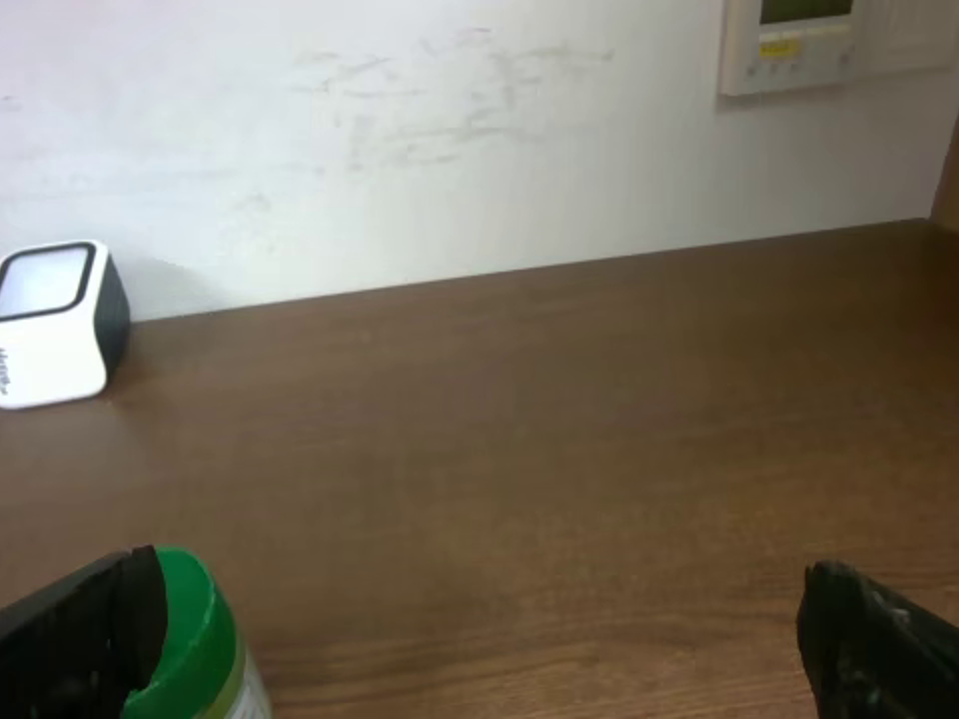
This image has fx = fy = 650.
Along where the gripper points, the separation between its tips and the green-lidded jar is 0.058 metres.
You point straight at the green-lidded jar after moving 0.075 metres left and 0.093 metres down.
